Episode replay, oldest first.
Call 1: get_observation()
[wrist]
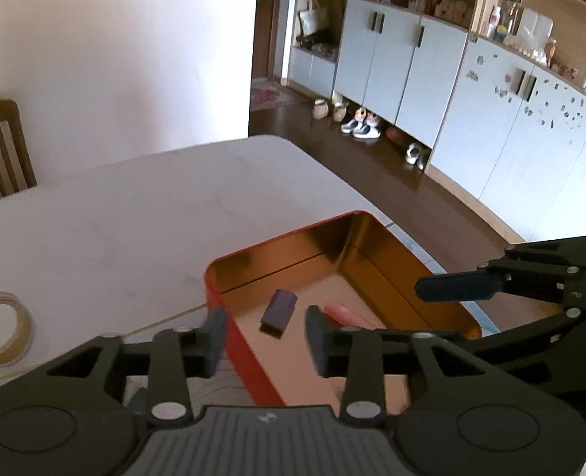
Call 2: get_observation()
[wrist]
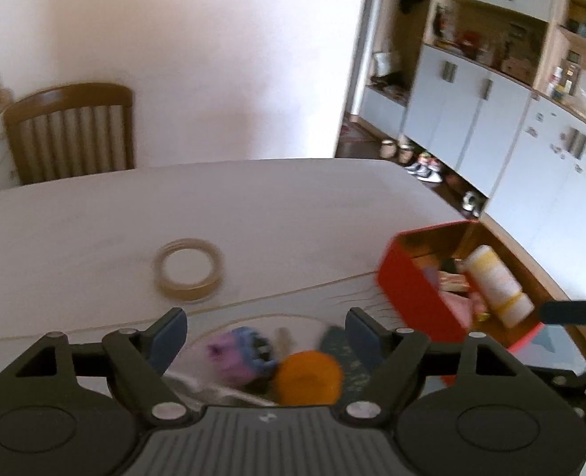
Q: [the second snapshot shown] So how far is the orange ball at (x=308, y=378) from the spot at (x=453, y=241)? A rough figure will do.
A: 0.31 metres
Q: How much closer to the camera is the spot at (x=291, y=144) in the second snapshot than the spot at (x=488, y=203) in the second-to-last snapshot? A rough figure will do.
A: 0.36 metres
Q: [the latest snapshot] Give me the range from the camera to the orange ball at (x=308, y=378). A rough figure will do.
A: 0.23 metres
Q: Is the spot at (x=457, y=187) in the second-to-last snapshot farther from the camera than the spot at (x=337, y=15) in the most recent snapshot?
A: yes
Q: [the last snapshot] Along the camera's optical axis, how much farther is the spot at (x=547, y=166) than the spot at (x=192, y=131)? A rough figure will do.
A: 0.35 metres
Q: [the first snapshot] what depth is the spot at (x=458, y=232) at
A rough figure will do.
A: 1.65 metres
